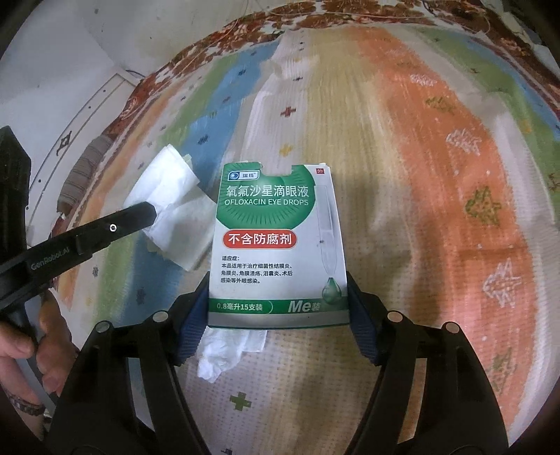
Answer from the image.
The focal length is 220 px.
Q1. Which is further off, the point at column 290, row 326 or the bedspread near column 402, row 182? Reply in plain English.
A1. Checking the point at column 290, row 326 against the bedspread near column 402, row 182, the farther from the camera turns out to be the bedspread near column 402, row 182.

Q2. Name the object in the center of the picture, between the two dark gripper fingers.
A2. a box of eye drops

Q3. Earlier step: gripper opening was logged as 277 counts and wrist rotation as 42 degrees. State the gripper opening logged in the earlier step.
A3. 277 counts

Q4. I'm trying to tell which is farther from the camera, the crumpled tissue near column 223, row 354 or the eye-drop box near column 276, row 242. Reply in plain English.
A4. For the crumpled tissue near column 223, row 354 versus the eye-drop box near column 276, row 242, the deeper object is the crumpled tissue.

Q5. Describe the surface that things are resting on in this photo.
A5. They are resting on a striped, patterned fabric covering.

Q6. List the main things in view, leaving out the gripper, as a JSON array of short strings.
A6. ["green and white box", "crumpled white tissue", "striped fabric", "person's hand"]

